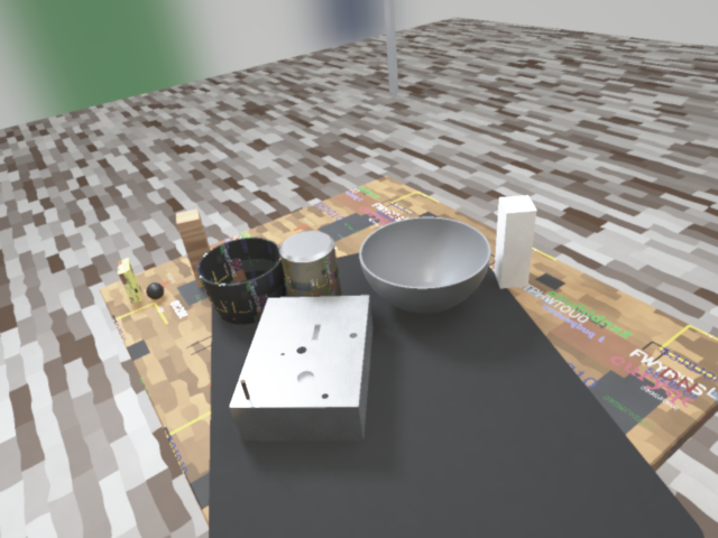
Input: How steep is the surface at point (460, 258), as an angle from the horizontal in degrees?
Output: 55
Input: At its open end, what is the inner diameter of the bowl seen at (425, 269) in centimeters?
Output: 17.0
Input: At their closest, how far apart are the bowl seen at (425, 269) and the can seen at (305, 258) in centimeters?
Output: 3.2
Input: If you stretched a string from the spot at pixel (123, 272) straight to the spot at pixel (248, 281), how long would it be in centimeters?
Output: 22.4
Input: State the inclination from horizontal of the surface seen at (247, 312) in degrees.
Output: 81
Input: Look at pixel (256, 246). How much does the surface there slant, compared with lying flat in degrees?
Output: 87
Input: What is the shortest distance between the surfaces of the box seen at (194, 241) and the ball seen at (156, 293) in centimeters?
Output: 5.0
